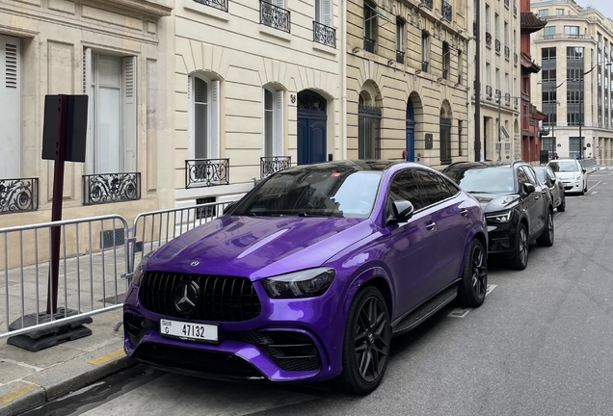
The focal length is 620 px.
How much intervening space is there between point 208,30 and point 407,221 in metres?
9.49

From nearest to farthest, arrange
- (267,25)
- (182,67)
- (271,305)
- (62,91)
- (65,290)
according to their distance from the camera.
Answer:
(271,305), (65,290), (62,91), (182,67), (267,25)

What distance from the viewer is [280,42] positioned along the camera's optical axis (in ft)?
54.2

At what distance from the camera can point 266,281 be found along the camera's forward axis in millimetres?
4312

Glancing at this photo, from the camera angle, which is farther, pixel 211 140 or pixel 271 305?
pixel 211 140

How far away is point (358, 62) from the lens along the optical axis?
2094cm

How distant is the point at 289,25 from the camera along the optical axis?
663 inches

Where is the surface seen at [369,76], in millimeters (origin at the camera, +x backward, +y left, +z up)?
(-21875, -2214, 4614)

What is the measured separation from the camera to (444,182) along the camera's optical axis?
7352mm

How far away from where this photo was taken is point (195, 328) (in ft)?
14.5

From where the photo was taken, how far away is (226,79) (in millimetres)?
14328

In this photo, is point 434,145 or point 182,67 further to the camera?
point 434,145

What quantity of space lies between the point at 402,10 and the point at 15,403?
2295cm

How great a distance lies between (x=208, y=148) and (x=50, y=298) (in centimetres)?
865

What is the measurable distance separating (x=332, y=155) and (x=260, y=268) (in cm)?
1548

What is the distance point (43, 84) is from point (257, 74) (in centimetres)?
640

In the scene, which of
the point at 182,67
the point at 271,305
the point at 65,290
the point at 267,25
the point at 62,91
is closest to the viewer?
the point at 271,305

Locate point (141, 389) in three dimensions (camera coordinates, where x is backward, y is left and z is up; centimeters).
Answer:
(-503, 133, -147)

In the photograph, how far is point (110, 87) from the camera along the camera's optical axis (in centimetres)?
1169

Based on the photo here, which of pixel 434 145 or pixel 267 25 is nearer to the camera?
pixel 267 25

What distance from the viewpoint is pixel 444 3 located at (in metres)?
30.4

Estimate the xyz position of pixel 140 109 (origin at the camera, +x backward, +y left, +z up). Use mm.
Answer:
(-11938, 3182, 1891)

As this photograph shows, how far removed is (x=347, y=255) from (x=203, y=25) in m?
10.2
